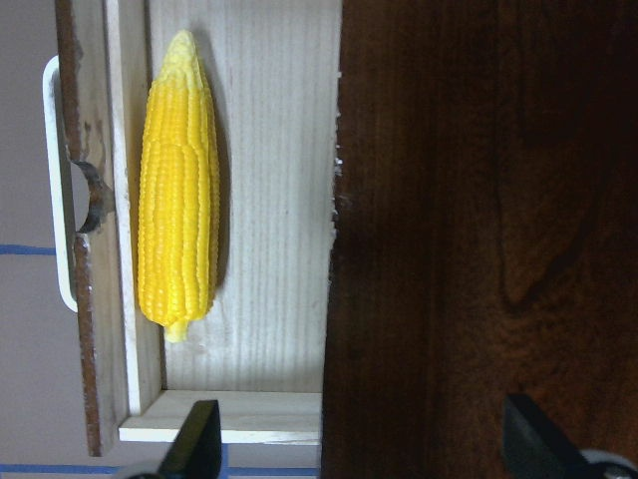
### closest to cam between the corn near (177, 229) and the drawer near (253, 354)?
corn

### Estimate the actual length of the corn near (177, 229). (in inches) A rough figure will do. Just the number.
8

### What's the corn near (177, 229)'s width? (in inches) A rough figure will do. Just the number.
2

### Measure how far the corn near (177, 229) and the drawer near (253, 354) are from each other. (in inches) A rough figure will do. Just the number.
4

